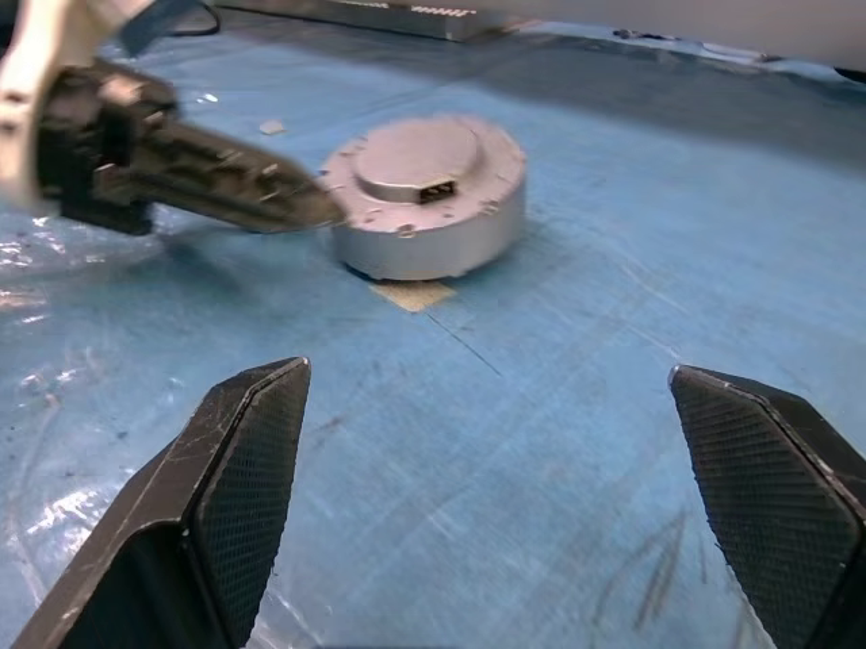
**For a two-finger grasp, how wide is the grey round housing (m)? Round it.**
0.07 m

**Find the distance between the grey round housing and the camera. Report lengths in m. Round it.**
0.21 m

